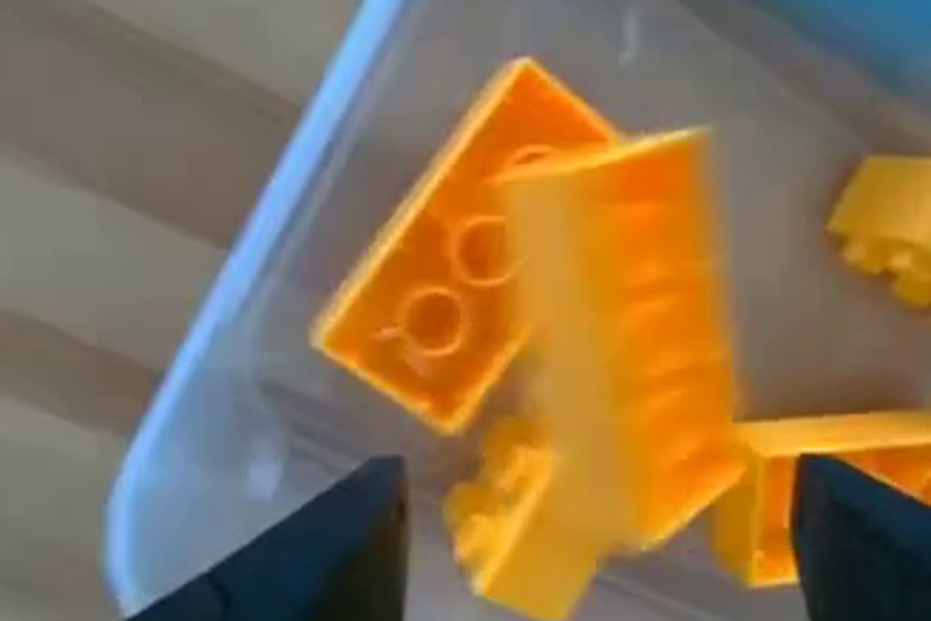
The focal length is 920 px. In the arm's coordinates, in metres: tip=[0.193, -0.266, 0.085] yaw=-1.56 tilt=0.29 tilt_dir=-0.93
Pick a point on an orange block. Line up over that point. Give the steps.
Orange block: at (421, 324)
Going straight down, the gripper lands at: (500, 376)
Gap right in the picture ≈ -0.014 m
Gap up in the picture ≈ 0.010 m
Picture right, in the arm's axes = (cos(yaw), sin(yaw)) = (cos(-1.56), sin(-1.56)) = (0.011, -1.000)
Picture up, in the arm's axes = (-sin(yaw), cos(yaw)) = (1.000, 0.011)
Move = gap right × picture right + gap up × picture up = -0.014 × (0.011, -1.000) + 0.010 × (1.000, 0.011) = (0.010, 0.014) m
Goal = tip + move = (0.193, -0.266) + (0.010, 0.014) = (0.203, -0.252) m
Distance to move = √(0.010² + 0.014²) = 0.017 m
Lined up to begin with (within 0.02 m)? 0.017 < 0.02, so yes
